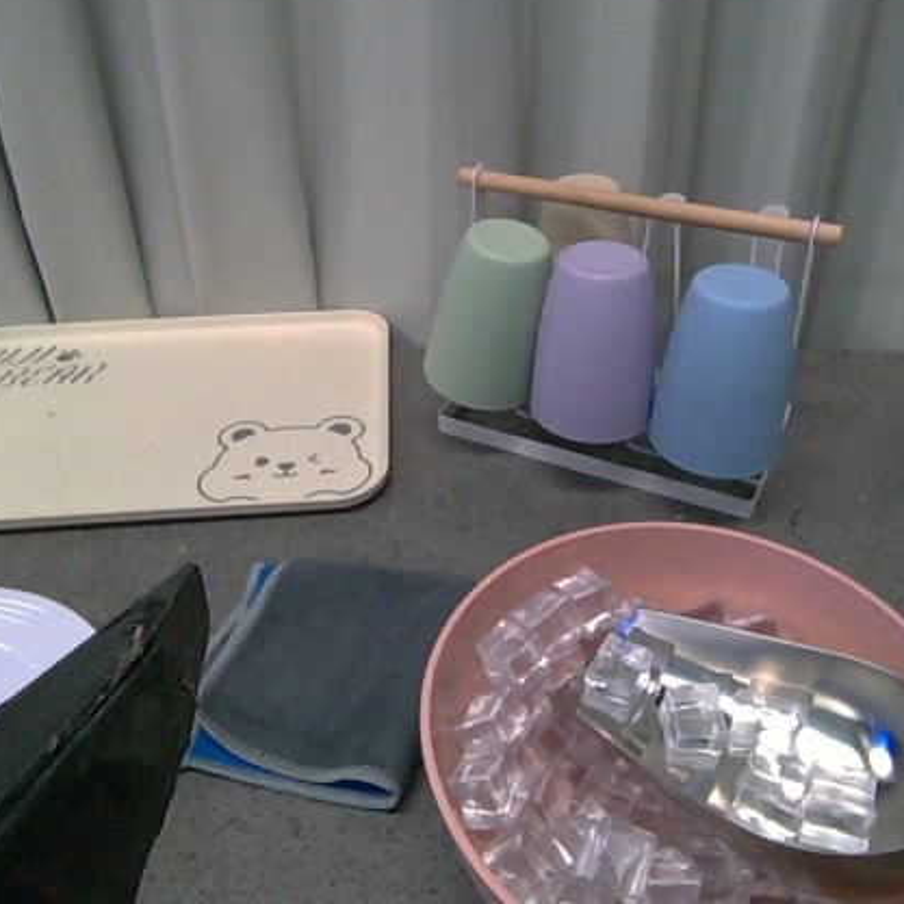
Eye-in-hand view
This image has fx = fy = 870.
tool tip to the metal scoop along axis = 13.2 cm
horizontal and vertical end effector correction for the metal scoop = 13.3 cm right / 18.4 cm down
